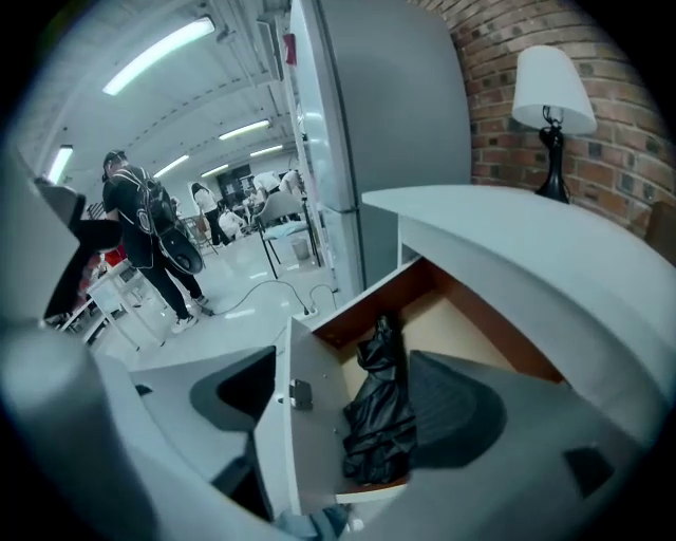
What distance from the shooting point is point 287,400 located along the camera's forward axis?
0.548 ft

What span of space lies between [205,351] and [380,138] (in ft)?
5.066

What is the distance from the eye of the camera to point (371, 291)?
11.61 inches

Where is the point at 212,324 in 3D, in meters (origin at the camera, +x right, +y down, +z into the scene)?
(-1.090, 0.462, 1.116)

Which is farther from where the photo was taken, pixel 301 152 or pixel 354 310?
pixel 301 152

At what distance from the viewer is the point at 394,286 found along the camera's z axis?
0.297 m

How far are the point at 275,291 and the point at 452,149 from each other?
4.944ft

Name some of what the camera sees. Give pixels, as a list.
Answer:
- umbrella (378, 423)
- worktop (549, 254)
- drawer (301, 444)

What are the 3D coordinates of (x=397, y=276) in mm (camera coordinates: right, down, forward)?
(108, 10, 287)

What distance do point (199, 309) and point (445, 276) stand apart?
78.91 inches

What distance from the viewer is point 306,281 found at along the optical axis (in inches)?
55.63

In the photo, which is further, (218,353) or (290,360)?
(218,353)

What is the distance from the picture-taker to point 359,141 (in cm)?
33.9

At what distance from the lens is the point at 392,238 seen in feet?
1.644

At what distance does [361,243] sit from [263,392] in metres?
0.458

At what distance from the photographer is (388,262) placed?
1.785ft

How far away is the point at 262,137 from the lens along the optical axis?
2.883 metres

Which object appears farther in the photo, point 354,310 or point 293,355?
point 354,310
